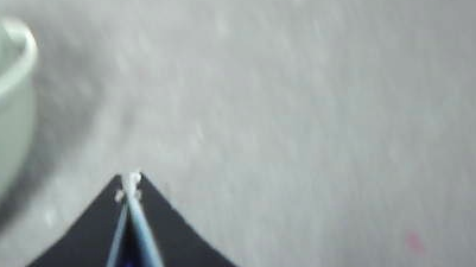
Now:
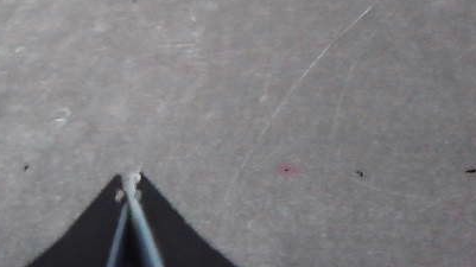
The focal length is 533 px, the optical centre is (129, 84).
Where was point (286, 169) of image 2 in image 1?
[414, 233]
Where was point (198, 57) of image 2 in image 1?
[326, 84]
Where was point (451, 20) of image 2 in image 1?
out of view
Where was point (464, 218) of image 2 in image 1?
out of view
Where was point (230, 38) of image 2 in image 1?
[358, 64]
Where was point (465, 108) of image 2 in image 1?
out of view
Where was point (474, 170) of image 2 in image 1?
out of view
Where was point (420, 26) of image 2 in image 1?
out of view
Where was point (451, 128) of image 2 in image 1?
out of view
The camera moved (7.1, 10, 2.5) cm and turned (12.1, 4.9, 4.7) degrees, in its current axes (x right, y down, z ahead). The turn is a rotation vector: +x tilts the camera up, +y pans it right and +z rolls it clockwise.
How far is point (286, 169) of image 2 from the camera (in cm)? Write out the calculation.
In image 1: (414, 233)
Lens distortion: small
With the camera's turn undone = (414, 233) rotated by (-12.1, -4.9, -4.7) degrees = (394, 330)
Shift in y = 330 − 169 = 161 px
Pixels from centre = 330 − 84 = 246 px
Depth = (focal length × move down − pixels from centre × move ahead) ÷ shift = (533 × 10 − 246 × 2.5) ÷ 161 = (5330 − 615) ÷ 161 = 4715 ÷ 161 = 29.3 cm
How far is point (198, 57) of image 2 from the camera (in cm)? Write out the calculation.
In image 1: (326, 84)
Lens distortion: small
With the camera's turn undone = (326, 84) rotated by (-12.1, -4.9, -4.7) degrees = (283, 182)
Shift in y = 182 − 57 = 125 px
Pixels from centre = 182 − 84 = 98 px
Depth = (focal length × move down − pixels from centre × move ahead) ÷ shift = (533 × 10 − 98 × 2.5) ÷ 125 = (5330 − 245) ÷ 125 = 5085 ÷ 125 = 40.7 cm
